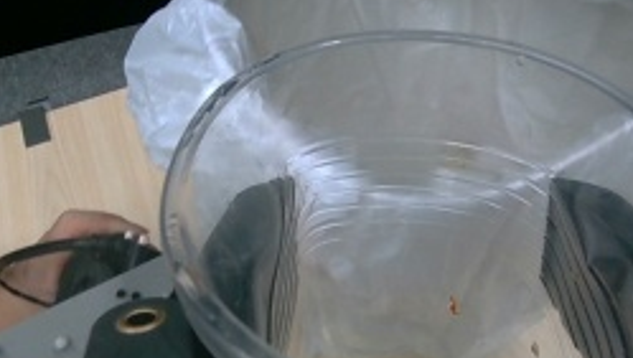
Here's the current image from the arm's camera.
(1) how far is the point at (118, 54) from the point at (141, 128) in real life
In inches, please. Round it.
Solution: 53
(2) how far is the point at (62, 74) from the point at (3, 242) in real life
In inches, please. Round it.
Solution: 44
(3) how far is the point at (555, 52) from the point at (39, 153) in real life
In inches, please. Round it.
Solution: 17
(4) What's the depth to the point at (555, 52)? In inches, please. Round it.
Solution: 12
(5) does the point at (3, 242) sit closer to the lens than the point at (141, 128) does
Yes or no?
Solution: No
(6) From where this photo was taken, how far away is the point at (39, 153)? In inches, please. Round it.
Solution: 20
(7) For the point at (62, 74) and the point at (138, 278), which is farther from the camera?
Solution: point at (62, 74)
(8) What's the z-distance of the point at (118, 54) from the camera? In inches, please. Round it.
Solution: 59
